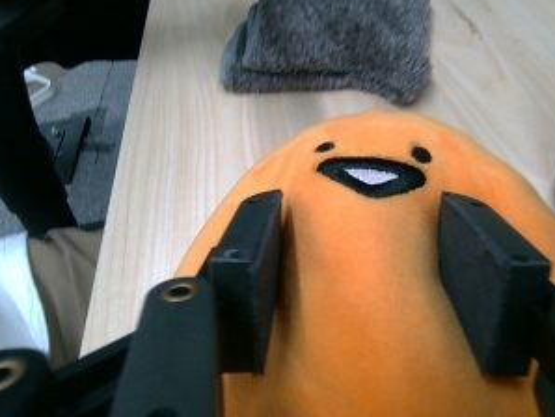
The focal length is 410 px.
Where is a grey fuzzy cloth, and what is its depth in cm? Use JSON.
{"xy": [321, 40], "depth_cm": 25.9}
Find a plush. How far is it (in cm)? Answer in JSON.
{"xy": [371, 356], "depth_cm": 8.3}
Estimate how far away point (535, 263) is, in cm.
7.0
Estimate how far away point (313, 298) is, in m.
0.092
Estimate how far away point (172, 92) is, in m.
0.289
